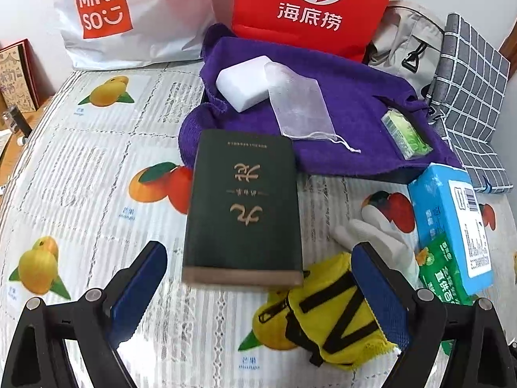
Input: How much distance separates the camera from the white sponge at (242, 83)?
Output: roughly 26.0 cm
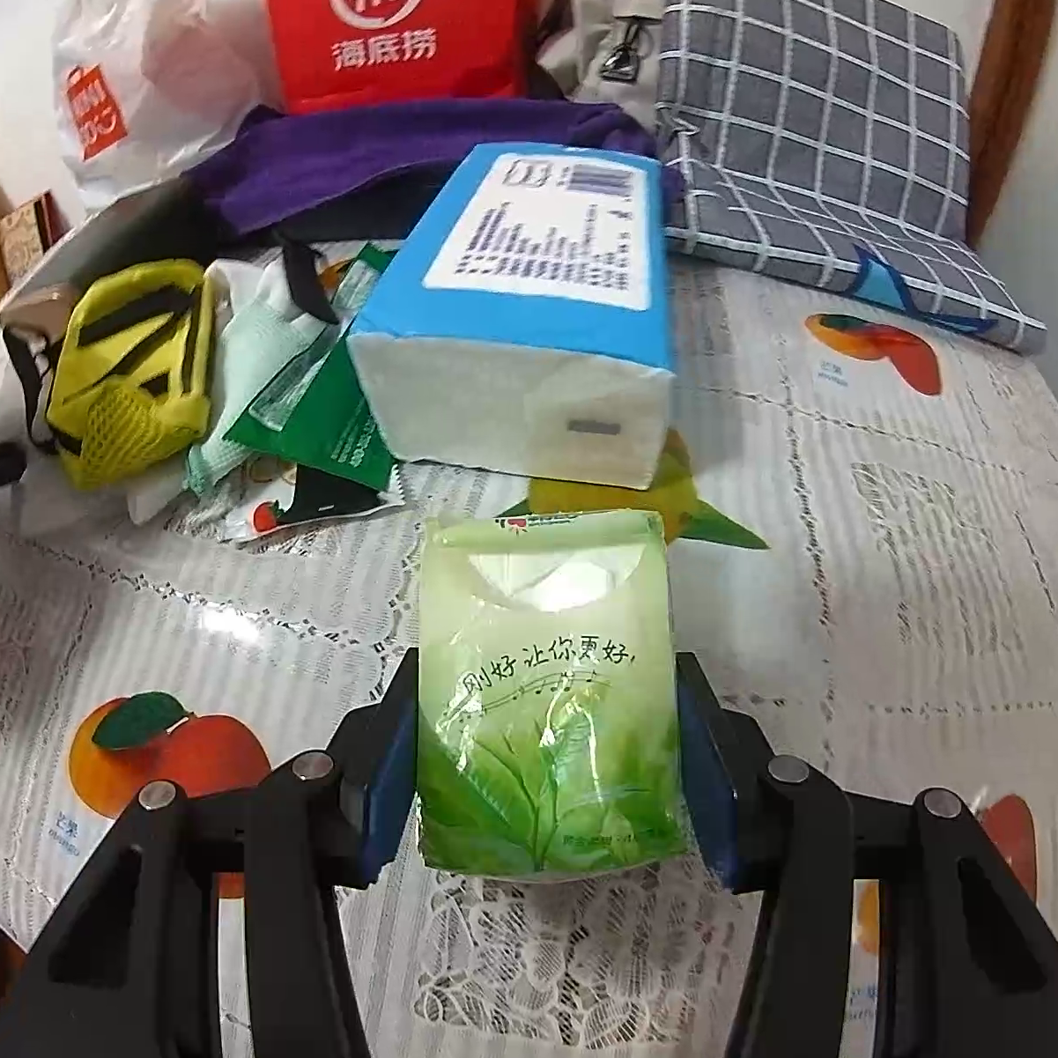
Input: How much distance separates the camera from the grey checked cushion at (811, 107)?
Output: roughly 27.0 cm
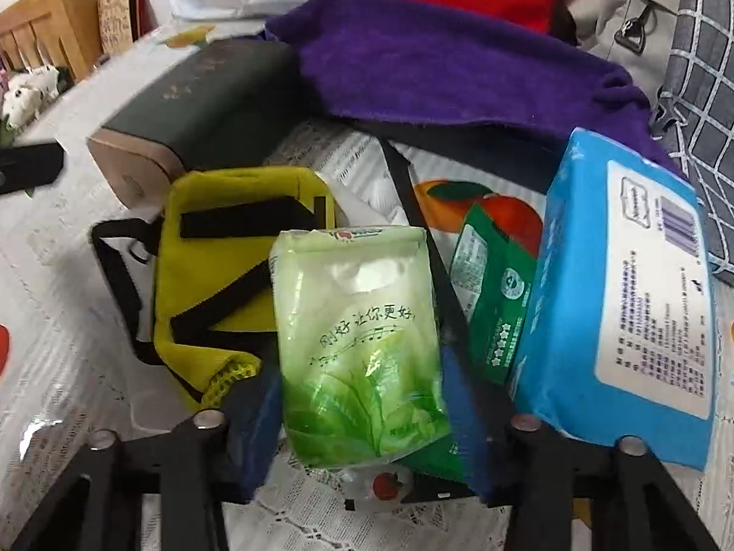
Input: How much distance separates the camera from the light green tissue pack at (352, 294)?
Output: roughly 10.4 cm
